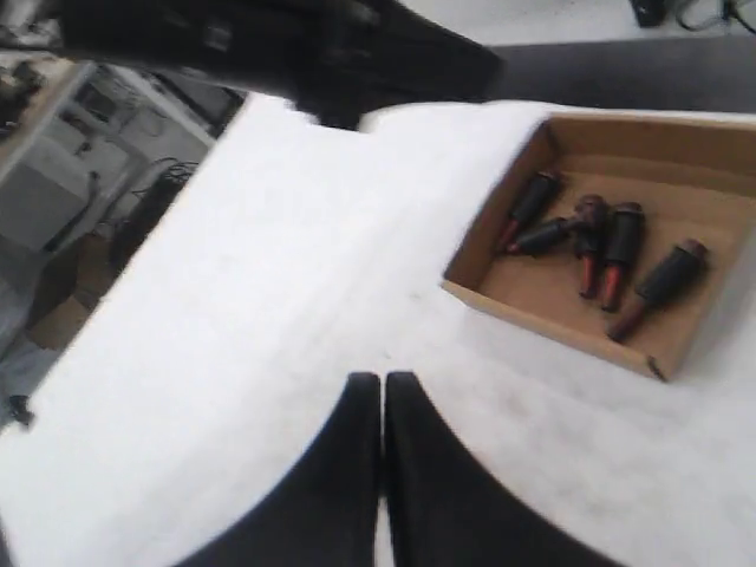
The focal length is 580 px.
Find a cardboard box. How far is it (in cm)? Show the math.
Location: (689, 170)
Edge pixels: (506, 174), (732, 263)
Size in the image = sqrt((732 - 506)^2 + (263 - 174)^2) = 243 px
Actual size: about 15.6 cm
Depth = focal length * actual size / size in the image = 580 * 15.6 / 243 = 37.2 cm
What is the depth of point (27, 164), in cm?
282.6
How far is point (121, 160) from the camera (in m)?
3.127
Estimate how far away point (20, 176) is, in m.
2.829
